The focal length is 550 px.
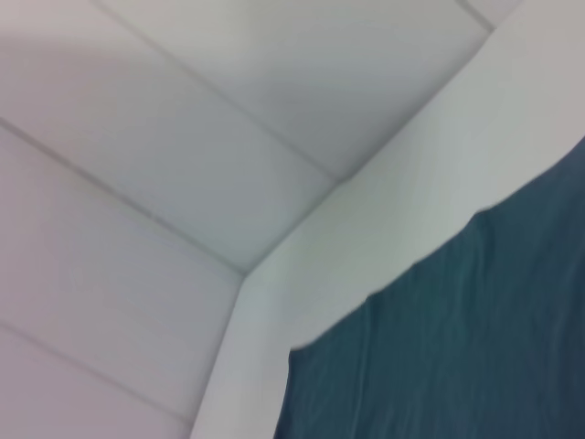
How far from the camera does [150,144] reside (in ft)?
3.85

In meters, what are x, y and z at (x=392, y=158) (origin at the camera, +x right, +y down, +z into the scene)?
(0.161, -0.106, 0.943)

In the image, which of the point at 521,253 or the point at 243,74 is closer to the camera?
the point at 521,253

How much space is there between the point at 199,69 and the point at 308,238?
0.39 m

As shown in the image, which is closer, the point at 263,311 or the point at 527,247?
the point at 527,247

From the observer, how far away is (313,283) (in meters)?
0.95

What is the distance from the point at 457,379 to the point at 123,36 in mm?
843

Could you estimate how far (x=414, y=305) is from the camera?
62.8cm

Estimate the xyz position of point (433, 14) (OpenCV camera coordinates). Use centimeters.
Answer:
(21.3, -32.5, 87.8)

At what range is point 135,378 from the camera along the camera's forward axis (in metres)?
1.09

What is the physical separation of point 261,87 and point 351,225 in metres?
0.31

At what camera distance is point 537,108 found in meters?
0.63

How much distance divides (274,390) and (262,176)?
1.567 feet

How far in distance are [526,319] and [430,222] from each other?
9.96 inches

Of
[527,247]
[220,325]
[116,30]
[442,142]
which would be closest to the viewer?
[527,247]

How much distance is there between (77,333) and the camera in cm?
106.8

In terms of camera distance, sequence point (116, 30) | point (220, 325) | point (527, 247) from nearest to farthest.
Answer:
point (527, 247) → point (116, 30) → point (220, 325)

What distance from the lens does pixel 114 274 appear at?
1.18 m

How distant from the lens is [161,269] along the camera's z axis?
1254mm

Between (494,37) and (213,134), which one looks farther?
(213,134)

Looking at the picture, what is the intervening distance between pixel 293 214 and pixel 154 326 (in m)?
0.38

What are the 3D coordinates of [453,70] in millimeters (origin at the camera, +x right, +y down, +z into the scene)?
(259, -250, 928)

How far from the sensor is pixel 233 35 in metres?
0.97
